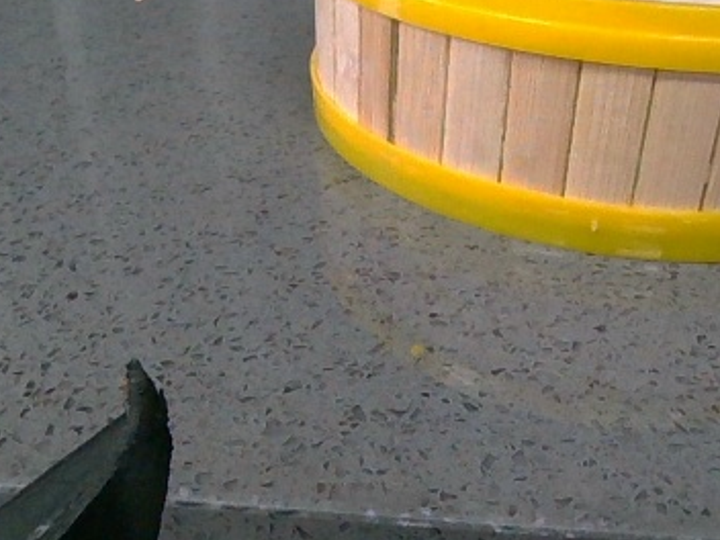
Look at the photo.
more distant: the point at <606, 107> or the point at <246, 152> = the point at <246, 152>
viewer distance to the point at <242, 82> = 321 millimeters
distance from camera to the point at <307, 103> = 305 millimeters
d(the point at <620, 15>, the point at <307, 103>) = 145 millimeters
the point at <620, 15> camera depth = 184 millimeters
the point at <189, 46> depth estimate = 358 millimeters
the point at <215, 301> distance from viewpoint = 200 millimeters
